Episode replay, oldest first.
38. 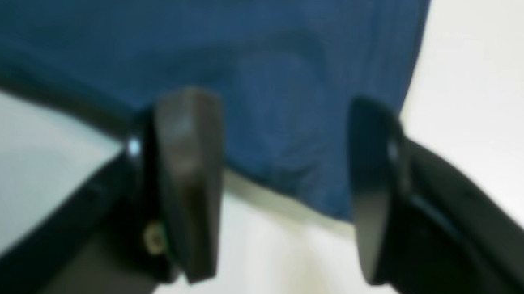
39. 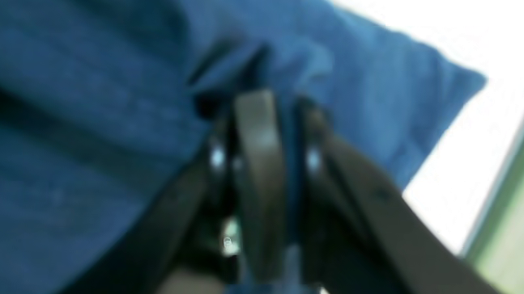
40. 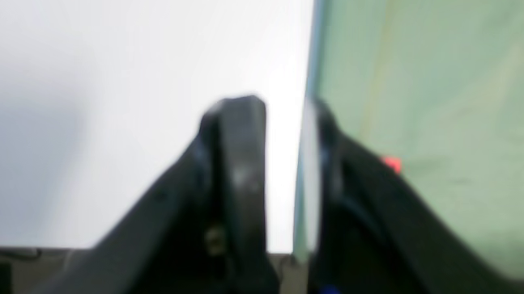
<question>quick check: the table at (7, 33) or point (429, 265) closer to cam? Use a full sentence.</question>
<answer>Of the two, the table at (7, 33) and point (429, 265), the one nearest the camera is point (429, 265).</answer>
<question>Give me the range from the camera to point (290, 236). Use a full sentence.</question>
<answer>Measured from the camera, point (290, 236) is 25.1 cm away.</answer>
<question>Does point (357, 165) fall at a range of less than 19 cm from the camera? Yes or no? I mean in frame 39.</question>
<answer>yes</answer>
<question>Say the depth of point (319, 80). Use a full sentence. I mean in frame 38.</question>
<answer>From the lens, point (319, 80) is about 16.9 cm away.</answer>
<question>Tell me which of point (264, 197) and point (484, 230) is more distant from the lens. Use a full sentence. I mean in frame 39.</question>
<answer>Between point (264, 197) and point (484, 230), the object deeper in the scene is point (484, 230).</answer>
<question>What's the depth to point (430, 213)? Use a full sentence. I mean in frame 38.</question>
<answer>In camera coordinates, point (430, 213) has a depth of 7.6 cm.</answer>
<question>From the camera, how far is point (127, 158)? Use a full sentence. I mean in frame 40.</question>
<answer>The z-distance from the camera to point (127, 158) is 23.0 cm.</answer>
